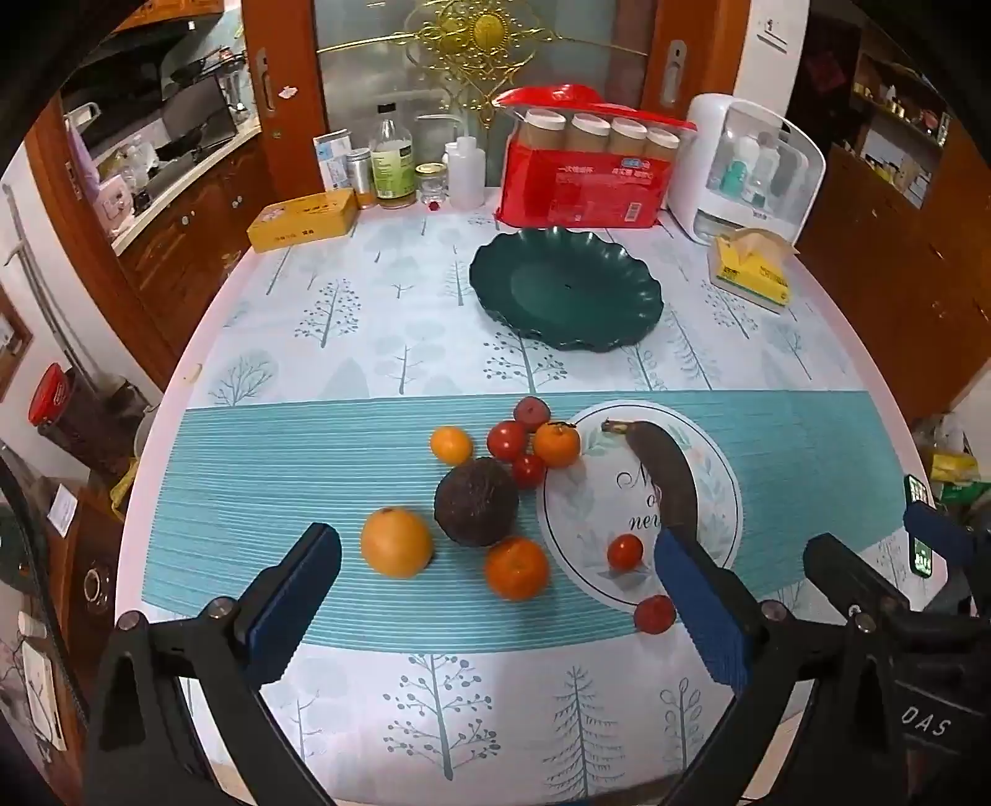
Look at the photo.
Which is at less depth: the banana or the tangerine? The tangerine.
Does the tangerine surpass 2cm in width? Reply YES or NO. YES.
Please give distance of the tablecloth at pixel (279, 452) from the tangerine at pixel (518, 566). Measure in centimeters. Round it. 24cm.
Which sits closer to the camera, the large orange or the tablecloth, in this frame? The large orange.
